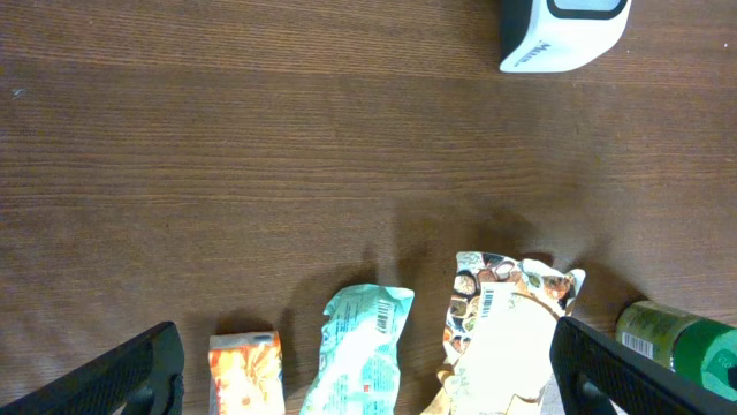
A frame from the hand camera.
**Which one is more distant from the lens: the point at (129, 130) or the point at (439, 293)?**
The point at (439, 293)

**Tell me the depth offset from the point at (73, 288) to the point at (603, 178).**
103 millimetres

**Could you work out the distance between the point at (603, 178) and the point at (126, 84)?**
432 millimetres

**For this image, determine the depth of the point at (126, 84).**
274 millimetres

